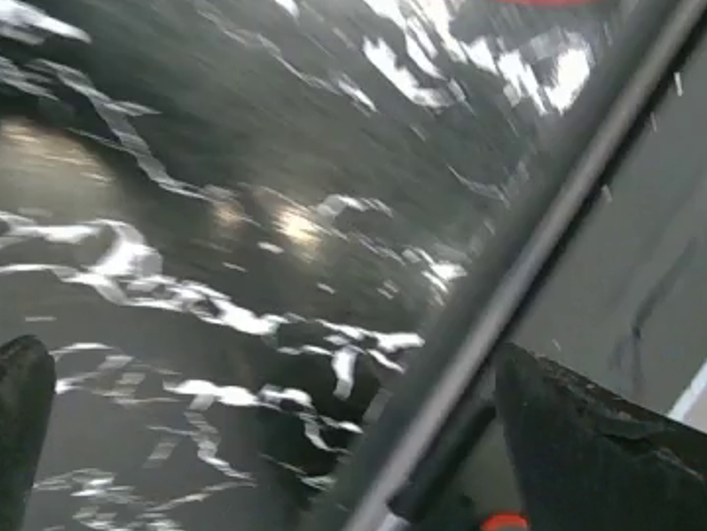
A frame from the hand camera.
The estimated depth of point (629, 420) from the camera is 0.107 m.
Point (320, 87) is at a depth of 0.259 m.
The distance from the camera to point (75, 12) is 0.218 m.
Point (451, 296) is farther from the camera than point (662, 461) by 0.230 m.
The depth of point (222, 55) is 0.241 m.
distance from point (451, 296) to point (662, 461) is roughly 0.230 m
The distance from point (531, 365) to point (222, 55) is 0.153 m.
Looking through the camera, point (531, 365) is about 0.136 m away.
